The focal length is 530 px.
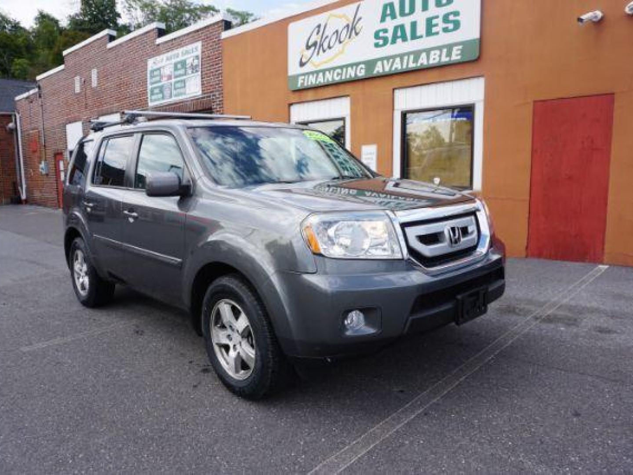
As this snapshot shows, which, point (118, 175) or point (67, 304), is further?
point (67, 304)

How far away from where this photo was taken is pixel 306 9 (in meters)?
9.87

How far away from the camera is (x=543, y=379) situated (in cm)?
356

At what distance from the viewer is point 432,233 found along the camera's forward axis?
10.3ft

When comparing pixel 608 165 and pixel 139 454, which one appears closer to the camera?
pixel 139 454

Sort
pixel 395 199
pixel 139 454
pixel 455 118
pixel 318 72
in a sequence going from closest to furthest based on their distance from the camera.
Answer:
pixel 139 454
pixel 395 199
pixel 455 118
pixel 318 72

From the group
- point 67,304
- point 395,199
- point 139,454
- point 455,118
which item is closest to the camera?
point 139,454

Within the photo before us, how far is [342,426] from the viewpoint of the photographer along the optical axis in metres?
3.01

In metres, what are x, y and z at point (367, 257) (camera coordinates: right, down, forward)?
(0.28, 0.11, 2.88)

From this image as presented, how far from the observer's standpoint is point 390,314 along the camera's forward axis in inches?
111

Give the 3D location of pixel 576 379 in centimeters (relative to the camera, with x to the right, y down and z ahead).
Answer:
(174, 95, 357)

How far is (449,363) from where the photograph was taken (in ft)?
12.6

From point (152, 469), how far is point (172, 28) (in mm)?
63524

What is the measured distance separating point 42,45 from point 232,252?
66.0m

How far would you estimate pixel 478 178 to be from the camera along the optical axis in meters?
8.07

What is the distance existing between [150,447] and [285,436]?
0.72 m

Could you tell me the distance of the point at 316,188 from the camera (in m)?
3.57

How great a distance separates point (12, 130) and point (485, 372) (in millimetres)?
24773

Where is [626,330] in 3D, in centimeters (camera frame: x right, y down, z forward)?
(262, 79, 454)

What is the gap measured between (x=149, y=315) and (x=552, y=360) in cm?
366

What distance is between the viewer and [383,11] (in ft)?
28.5

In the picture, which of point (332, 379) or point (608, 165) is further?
point (608, 165)

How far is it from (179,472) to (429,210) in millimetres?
1974
